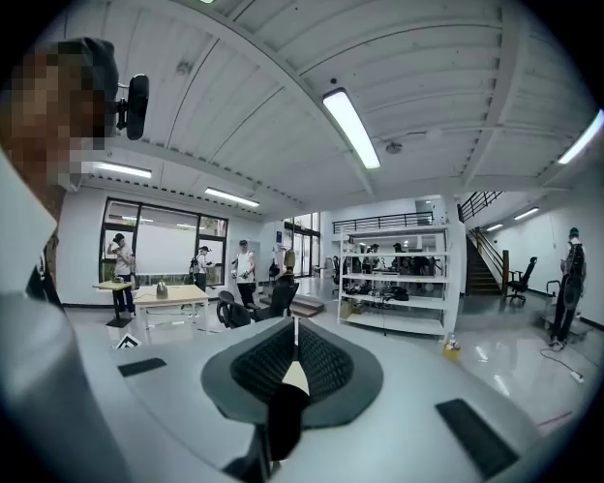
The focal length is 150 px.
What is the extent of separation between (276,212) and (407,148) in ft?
13.203

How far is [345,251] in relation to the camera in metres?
2.890

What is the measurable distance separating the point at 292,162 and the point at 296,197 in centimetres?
148.0

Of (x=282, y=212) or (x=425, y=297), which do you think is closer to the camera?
(x=425, y=297)

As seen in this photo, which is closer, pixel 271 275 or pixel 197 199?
pixel 197 199

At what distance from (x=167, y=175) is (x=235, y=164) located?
5.256 feet

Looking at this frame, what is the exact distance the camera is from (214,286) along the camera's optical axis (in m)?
4.152

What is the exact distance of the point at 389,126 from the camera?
1380mm

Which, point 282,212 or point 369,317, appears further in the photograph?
point 282,212

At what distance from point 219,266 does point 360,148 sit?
16.004 ft

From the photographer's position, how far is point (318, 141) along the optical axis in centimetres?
179.3

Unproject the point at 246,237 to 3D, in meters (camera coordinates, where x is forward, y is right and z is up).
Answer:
(5.026, -1.986, 0.142)

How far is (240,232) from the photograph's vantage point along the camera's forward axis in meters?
4.859

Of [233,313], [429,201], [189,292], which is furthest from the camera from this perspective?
[429,201]

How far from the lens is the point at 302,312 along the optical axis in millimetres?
3251

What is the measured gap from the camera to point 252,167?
2.371 metres

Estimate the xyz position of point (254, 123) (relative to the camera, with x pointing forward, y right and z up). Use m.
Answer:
(1.436, -0.562, 1.423)

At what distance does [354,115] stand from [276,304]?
2.230m

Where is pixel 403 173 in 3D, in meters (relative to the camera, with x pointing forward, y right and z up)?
(2.336, 1.914, 1.283)

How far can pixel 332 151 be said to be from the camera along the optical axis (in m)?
1.981

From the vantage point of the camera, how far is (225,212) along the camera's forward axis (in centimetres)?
422.3

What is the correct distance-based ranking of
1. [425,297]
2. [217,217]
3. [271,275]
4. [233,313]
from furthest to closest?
1. [271,275]
2. [217,217]
3. [425,297]
4. [233,313]

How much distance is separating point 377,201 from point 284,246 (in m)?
3.727
